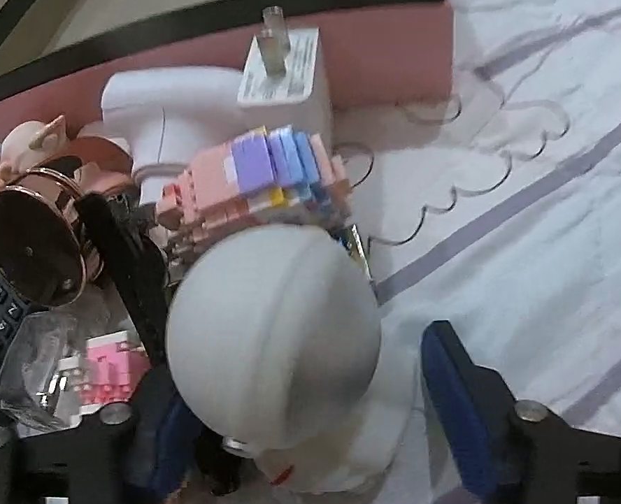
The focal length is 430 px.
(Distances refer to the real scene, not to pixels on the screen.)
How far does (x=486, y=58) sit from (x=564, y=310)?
11.8cm

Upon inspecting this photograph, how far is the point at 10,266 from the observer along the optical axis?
0.122 m

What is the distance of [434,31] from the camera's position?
135 mm

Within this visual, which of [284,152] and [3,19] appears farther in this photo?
[3,19]

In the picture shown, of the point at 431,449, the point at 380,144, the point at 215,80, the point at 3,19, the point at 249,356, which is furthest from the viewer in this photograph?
the point at 3,19

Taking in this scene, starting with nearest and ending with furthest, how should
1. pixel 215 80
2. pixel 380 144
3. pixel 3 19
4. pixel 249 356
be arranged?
pixel 249 356 → pixel 215 80 → pixel 380 144 → pixel 3 19

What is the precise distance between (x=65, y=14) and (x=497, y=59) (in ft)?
1.098

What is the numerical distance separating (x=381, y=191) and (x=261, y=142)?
56 mm

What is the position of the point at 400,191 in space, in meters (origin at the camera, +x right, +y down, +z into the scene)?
(0.031, -0.021, 0.148)

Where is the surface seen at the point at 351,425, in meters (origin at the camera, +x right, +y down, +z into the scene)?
(0.010, 0.041, 0.097)

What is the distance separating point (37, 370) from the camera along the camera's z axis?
0.131m

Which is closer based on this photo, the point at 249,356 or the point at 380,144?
the point at 249,356

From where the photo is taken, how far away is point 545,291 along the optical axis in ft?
0.394

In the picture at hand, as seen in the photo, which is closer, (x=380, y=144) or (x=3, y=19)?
(x=380, y=144)

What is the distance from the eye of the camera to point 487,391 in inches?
3.39

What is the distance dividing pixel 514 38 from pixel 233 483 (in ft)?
0.702

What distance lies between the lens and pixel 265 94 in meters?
0.121

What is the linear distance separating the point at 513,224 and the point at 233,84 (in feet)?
0.342

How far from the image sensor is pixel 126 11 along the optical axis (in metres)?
0.257

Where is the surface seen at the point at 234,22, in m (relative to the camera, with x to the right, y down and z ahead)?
(-0.027, -0.081, 0.136)

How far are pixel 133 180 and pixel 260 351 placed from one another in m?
0.097

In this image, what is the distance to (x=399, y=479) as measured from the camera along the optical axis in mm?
105

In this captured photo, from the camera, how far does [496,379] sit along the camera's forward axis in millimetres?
90
